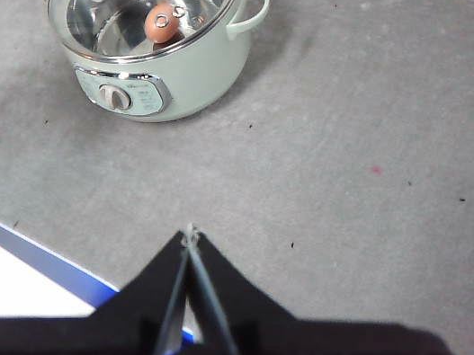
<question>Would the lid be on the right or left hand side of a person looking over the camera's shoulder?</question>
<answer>Left.</answer>
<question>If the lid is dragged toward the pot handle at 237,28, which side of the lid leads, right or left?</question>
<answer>Right.</answer>
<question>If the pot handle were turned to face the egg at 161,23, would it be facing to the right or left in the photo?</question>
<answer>Left.</answer>
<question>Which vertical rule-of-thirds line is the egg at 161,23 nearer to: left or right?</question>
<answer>Left.</answer>
